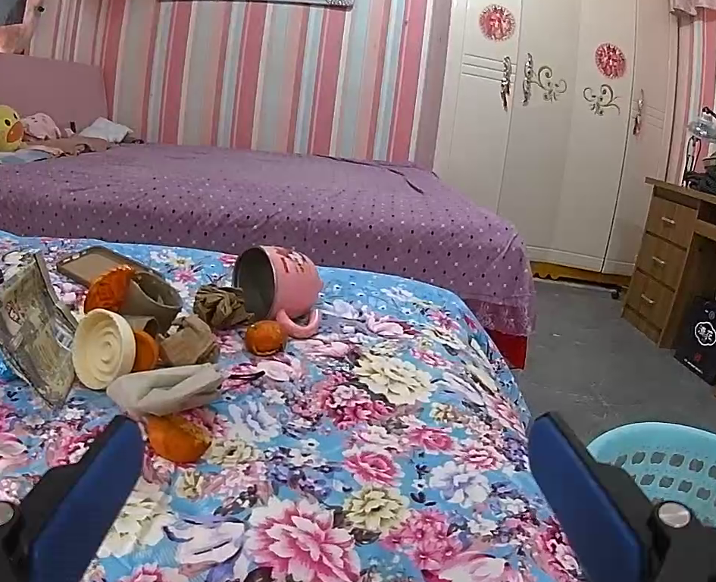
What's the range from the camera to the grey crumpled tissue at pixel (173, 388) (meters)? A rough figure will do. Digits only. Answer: 0.26
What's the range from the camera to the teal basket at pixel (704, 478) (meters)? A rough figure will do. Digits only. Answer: 0.32
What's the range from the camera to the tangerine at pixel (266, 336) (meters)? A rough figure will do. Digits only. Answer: 0.40
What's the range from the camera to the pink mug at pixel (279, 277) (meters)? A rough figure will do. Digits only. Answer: 0.43
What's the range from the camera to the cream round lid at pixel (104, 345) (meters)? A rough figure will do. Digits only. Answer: 0.32
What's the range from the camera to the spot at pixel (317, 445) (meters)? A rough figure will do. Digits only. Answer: 0.30
